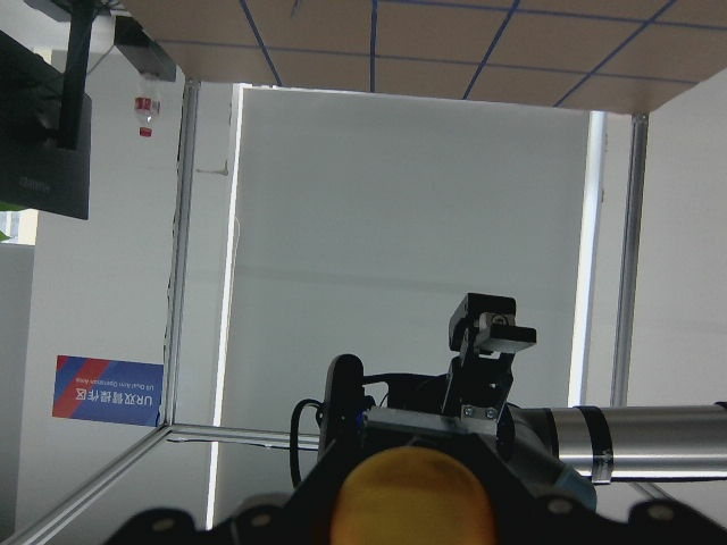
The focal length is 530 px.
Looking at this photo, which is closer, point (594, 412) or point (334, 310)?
point (594, 412)

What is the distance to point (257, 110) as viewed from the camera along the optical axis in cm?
244.1

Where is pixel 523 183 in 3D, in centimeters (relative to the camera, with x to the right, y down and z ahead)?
(70.6, -40.1, 237.5)

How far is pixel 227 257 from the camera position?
246.7 centimetres

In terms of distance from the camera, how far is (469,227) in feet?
7.863

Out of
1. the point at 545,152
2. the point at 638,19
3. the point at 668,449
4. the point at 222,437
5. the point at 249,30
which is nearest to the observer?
the point at 668,449

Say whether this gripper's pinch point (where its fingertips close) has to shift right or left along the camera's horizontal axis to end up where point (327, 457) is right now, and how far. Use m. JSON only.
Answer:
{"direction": "left", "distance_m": 0.022}

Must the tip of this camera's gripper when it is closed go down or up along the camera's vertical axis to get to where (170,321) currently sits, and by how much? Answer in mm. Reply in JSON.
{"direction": "down", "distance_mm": 67}

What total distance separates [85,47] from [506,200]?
5.827 ft

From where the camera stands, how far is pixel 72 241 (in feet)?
8.022

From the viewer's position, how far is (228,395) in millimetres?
2488

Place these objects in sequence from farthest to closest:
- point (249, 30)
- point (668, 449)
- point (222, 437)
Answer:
point (222, 437), point (249, 30), point (668, 449)

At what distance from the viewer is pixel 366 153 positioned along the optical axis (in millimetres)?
2412

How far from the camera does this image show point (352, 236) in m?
2.430

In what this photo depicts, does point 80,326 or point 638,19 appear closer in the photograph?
point 638,19

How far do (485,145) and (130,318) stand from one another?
1.810 m

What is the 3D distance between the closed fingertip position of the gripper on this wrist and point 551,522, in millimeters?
60

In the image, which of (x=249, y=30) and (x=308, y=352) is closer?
(x=249, y=30)

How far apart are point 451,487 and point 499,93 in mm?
1270

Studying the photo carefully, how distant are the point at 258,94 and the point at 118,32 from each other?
129.1 cm

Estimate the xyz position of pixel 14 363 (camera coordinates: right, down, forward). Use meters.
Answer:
(-1.670, 0.434, 2.498)

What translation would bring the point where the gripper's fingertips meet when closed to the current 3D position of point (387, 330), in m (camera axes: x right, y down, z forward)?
(0.089, 0.212, 2.276)

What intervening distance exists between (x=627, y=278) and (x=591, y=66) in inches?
21.94

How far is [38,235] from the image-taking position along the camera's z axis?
8.039 feet

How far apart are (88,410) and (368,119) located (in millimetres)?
1875

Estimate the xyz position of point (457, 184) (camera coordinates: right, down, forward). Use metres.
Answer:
(0.413, -0.399, 2.393)

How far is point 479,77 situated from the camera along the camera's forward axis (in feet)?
3.902
